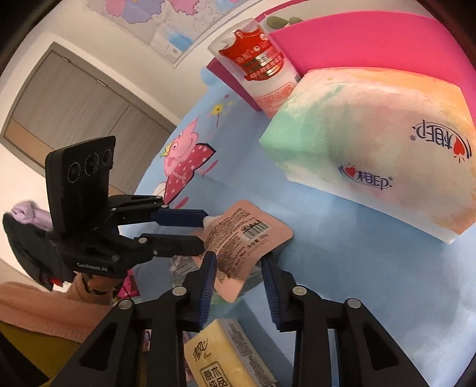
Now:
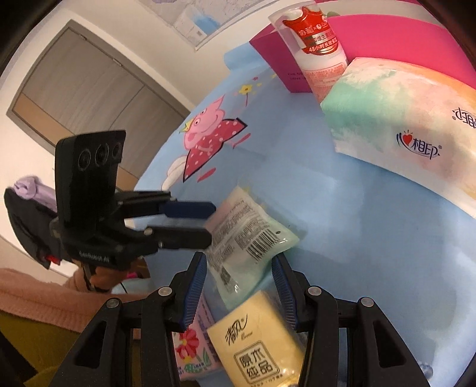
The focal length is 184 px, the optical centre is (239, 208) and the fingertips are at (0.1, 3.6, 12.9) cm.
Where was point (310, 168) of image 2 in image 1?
[266, 197]
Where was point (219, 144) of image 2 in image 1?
[191, 172]
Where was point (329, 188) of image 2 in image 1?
[284, 217]
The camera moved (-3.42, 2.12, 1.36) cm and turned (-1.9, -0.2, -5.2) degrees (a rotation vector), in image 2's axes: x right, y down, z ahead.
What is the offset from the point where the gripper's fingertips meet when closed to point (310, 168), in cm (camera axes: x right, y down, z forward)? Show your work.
Same point in image 1: (266, 197)
Lens distortion: too large to triangulate
Depth by eye ≈ 13.6 cm
Right of the camera ≈ 5.6 cm
Down from the camera ≈ -3.2 cm
From the fingertips = (right, down, depth) - fingertips = (5.6, -3.2, 13.6) - (0.1, 3.6, 12.9) = (5.5, -6.8, 0.7) cm
Is that point where the fingertips would close? no
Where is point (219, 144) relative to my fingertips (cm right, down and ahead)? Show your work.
Same point in image 1: (191, 172)
Lens distortion: small
Corrected for the turn = (191, 172) rotated by (1.9, 0.2, 5.2) degrees = (195, 161)
Disparity in x = 195 - 219 = -24 px
Pixels from centre = 195 - 239 = -44 px
Depth = (focal length × move right - pixels from centre × move ahead) / disparity = (184 × (-3.42) - (-44) × 1.36) / (-24) = (-629.28 - (-59.84)) / (-24) = -569.44 / (-24) = 23.7 cm
Right of the camera ≈ -2.7 cm
Down from the camera ≈ -8.6 cm
From the fingertips = (right, down, depth) - fingertips = (-2.7, -8.6, 23.7) - (0.1, 3.6, 12.9) = (-2.8, -12.2, 10.8) cm
Is that point where the fingertips would close? no
